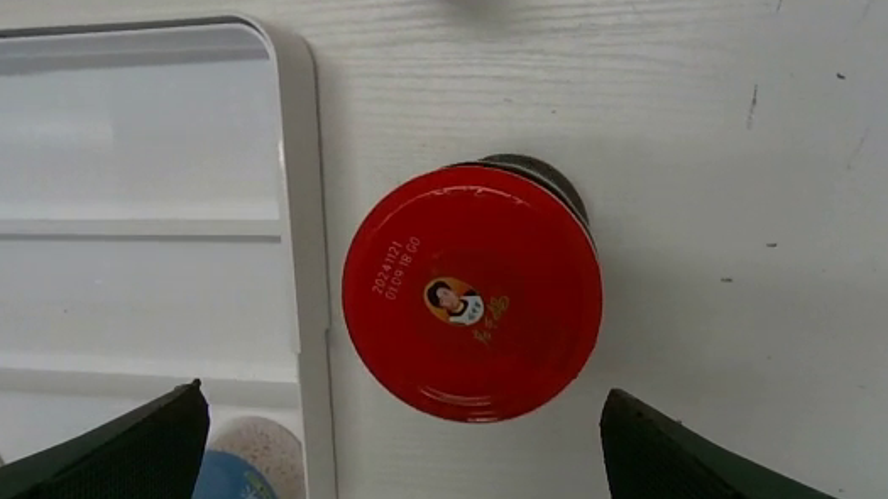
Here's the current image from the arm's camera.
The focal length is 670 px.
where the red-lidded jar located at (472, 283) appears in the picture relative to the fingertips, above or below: above
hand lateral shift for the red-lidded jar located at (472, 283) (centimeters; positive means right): 1.6
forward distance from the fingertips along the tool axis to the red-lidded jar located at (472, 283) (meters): 0.028
